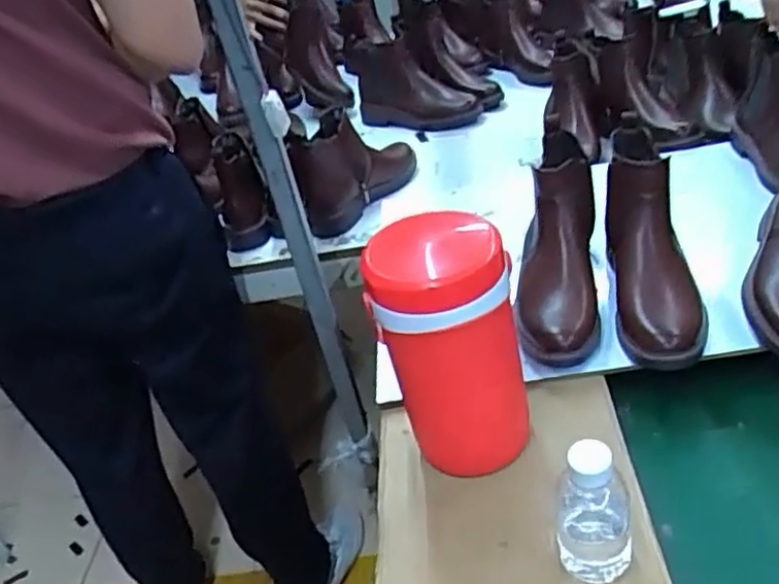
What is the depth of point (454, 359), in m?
0.589
